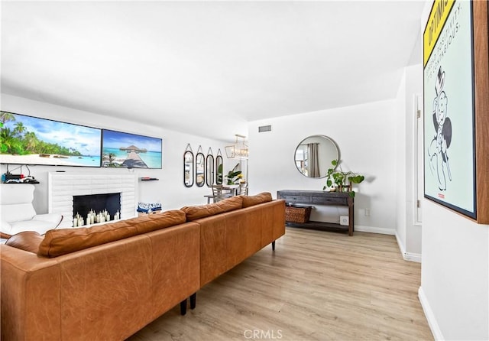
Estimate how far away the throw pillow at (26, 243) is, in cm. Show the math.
Edges: (6, 240), (38, 249)
Real size ~ 18.5 cm
Apparent size = sqrt((38 - 6)**2 + (249 - 240)**2) = 33 px
Focal length ~ 230 px
Distance = focal length * real size / apparent size = 230 * 18.5 / 33 = 128.9 cm
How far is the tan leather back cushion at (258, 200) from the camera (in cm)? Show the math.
Edges: (242, 202), (272, 196)
Real size ~ 36.7 cm
Apparent size = sqrt((272 - 242)**2 + (202 - 196)**2) = 31 px
Distance = focal length * real size / apparent size = 230 * 36.7 / 31 = 272.3 cm
